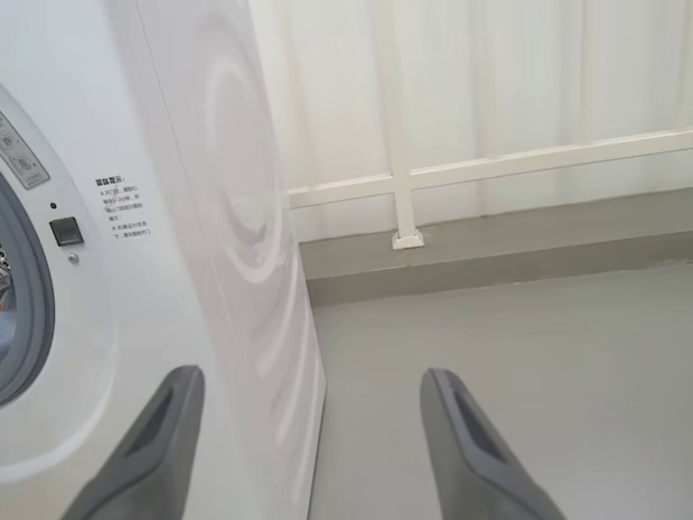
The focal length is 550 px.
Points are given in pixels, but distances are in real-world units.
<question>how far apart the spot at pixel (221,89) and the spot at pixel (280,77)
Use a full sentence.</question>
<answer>The actual distance between the spot at pixel (221,89) and the spot at pixel (280,77) is close to 0.80 metres.</answer>
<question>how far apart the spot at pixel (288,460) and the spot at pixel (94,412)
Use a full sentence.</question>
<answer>The actual distance between the spot at pixel (288,460) and the spot at pixel (94,412) is close to 0.25 metres.</answer>
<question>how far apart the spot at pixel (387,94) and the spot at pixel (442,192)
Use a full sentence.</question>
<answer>The actual distance between the spot at pixel (387,94) and the spot at pixel (442,192) is close to 0.29 metres.</answer>
